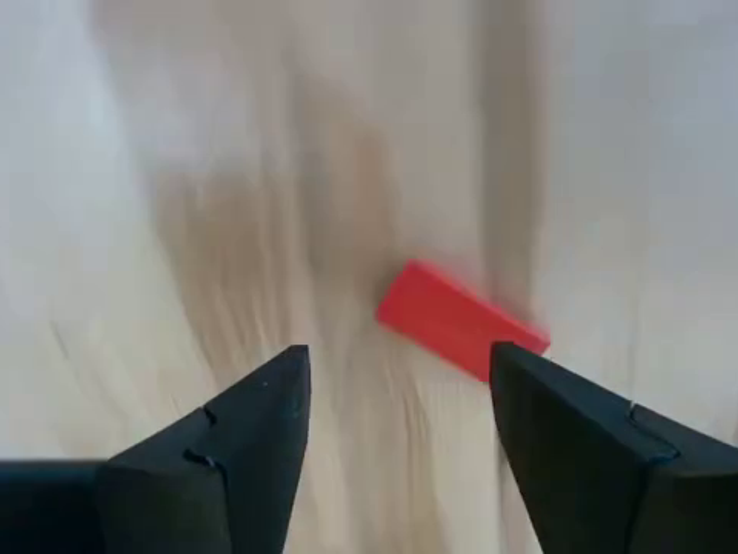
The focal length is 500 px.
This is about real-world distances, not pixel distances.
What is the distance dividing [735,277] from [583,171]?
0.187ft

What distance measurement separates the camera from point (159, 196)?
12.8 cm

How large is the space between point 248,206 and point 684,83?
11.5 cm

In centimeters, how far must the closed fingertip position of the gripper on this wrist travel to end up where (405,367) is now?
3.8

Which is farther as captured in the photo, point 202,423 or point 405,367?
point 405,367

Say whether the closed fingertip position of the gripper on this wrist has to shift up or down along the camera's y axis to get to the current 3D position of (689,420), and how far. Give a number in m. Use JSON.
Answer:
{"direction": "down", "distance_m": 0.025}

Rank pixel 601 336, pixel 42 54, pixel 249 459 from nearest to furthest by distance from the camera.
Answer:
pixel 249 459, pixel 42 54, pixel 601 336

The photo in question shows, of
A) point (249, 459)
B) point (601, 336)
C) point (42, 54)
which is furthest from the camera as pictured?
point (601, 336)

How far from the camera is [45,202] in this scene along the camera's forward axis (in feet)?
0.418

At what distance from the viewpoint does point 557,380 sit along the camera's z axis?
3.31 inches

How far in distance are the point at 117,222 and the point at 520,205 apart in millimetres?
107

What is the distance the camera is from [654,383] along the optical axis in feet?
0.502

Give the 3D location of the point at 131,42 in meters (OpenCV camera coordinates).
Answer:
(-0.057, -0.056, 0.117)

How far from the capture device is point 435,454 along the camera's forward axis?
158 millimetres

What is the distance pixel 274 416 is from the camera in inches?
2.95

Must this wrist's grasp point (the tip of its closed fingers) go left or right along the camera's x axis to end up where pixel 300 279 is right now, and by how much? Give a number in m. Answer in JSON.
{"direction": "left", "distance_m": 0.026}

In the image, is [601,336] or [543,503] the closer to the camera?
[543,503]

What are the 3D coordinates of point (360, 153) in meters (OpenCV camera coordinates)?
(-0.002, -0.032, 0.127)

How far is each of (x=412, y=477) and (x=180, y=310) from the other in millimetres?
90

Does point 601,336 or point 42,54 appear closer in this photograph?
point 42,54

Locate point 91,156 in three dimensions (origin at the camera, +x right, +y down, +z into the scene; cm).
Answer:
(-7.1, -3.1, 12.4)

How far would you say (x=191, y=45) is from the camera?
4.63 inches

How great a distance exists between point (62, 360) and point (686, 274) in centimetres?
18.1

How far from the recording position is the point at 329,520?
16.4 centimetres

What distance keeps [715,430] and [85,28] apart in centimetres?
21.3

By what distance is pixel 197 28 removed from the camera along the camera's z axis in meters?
0.117

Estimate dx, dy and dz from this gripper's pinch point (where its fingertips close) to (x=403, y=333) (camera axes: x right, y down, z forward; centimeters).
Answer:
(0.2, -0.4, 3.2)
